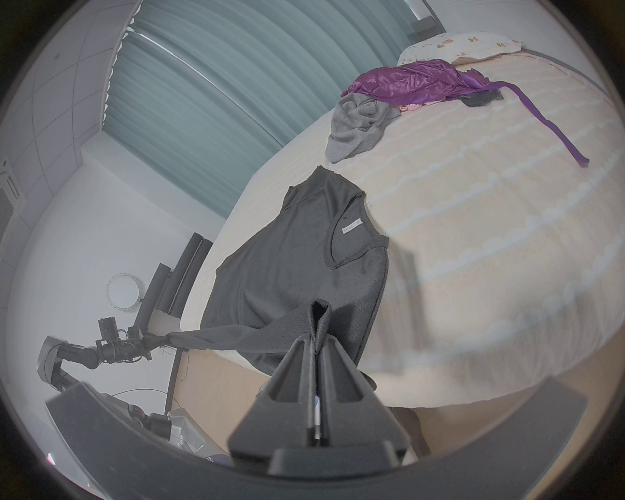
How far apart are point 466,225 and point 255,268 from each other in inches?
15.65

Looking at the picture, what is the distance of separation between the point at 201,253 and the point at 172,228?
1.822 ft

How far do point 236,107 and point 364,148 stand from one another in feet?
5.46

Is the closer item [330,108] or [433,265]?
[433,265]

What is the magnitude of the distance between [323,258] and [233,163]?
82.34 inches

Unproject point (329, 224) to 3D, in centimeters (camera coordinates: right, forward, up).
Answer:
(2.8, 27.6, 4.1)

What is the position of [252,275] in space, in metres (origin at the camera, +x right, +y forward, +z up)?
(-0.139, 0.379, -0.060)

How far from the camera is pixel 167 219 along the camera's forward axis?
6.117 feet

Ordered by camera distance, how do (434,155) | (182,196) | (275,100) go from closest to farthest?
(434,155), (275,100), (182,196)

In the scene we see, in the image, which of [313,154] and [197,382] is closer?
[313,154]

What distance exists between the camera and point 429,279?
0.15 metres

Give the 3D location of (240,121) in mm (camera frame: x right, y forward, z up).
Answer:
(-724, 1360, 1279)

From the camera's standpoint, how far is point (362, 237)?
0.702ft

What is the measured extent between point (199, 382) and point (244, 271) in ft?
5.57

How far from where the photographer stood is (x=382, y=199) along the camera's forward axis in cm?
24.6

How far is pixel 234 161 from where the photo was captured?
175.0 cm

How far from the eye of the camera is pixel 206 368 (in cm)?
122.5

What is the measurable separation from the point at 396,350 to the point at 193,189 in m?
2.84

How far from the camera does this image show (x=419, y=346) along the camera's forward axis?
0.12 metres

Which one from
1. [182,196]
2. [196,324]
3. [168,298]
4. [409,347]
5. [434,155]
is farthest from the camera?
[182,196]

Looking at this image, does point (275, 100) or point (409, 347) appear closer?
point (409, 347)

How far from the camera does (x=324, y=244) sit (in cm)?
25.3

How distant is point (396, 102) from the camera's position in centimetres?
32.9
